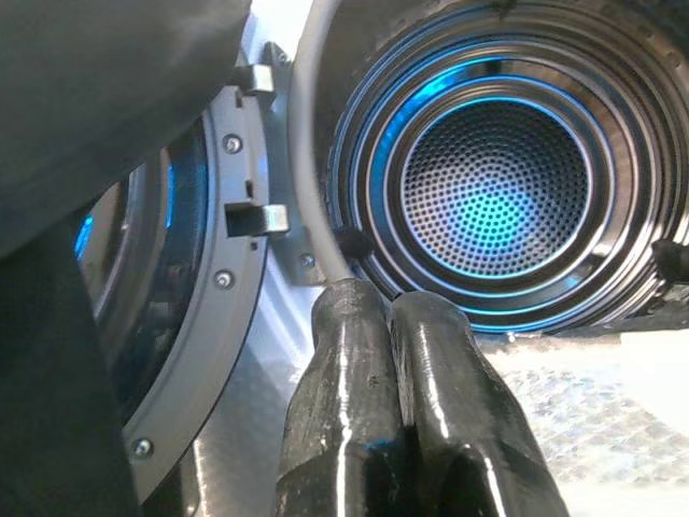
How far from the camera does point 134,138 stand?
18.0cm

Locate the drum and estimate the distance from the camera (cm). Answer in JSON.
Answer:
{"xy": [495, 183], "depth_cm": 77.5}

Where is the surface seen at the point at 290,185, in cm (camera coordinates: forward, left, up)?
(30.7, 4.2, 5.3)

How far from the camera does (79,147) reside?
15.8 centimetres

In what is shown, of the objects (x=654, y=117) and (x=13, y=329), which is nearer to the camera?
(x=13, y=329)

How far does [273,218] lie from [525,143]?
2.066 feet

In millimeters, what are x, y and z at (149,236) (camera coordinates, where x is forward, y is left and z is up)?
(222, 103, 13)

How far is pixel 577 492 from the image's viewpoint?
0.21 metres

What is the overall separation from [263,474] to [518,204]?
65.4 centimetres

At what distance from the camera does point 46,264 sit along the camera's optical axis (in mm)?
149

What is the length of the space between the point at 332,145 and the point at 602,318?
519mm

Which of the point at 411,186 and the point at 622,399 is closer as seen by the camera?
the point at 622,399

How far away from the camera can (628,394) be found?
209 mm

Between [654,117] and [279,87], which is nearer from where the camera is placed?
[279,87]

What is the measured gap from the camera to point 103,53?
173 millimetres

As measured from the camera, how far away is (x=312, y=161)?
0.31 metres

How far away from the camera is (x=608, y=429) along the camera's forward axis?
0.21m

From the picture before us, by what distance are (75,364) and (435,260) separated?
2.259 ft
